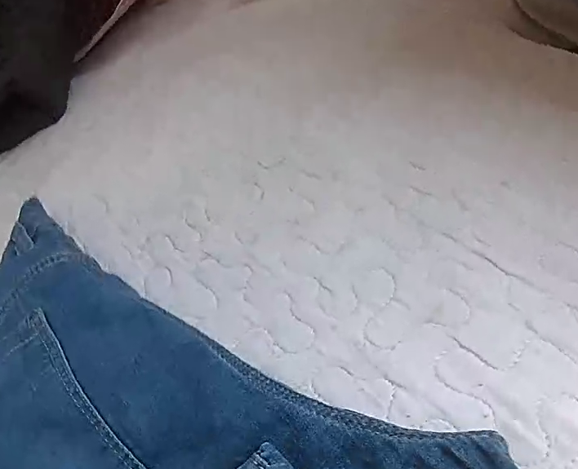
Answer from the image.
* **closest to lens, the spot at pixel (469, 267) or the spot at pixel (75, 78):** The spot at pixel (469, 267)
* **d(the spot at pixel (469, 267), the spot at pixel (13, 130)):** 0.541 meters
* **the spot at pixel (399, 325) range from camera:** 0.190 meters
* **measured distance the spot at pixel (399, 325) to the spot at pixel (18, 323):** 0.192 meters
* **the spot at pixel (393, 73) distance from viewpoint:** 0.318 meters
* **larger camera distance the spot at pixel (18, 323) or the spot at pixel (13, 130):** The spot at pixel (13, 130)
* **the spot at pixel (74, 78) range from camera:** 0.588 meters
